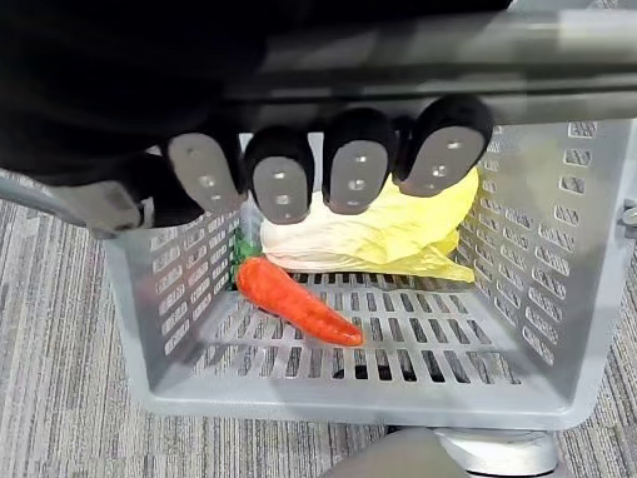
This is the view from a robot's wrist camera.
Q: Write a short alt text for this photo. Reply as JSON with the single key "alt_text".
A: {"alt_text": "Black robotic fingers with grey pads above a grey slotted basket holding a carrot and a pale yellow leafy vegetable."}
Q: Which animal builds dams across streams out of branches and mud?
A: Beavers build dams out of branches and mud.
Q: Depth estimate for point [298, 164], please.
A: Around 8 cm
Q: Is it more than 10 cm from the camera to the grey slotted plastic basket located at [606, 283]? Return a boolean.
A: True
Q: I want to know how far point [586, 14] is from the camera.
A: Around 7 cm
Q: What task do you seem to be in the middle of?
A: I seem to be handling vegetables in a basket, either putting them in or taking them out.
Q: Identify whichever of point [258, 307] and point [113, 202] lies farther from the camera.
A: Point [258, 307]
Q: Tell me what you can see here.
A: A black robotic hand with grey finger pads is over a grey plastic basket with an orange-red carrot and a yellow and white cabbage-like vegetable inside, on a grey striped carpet.
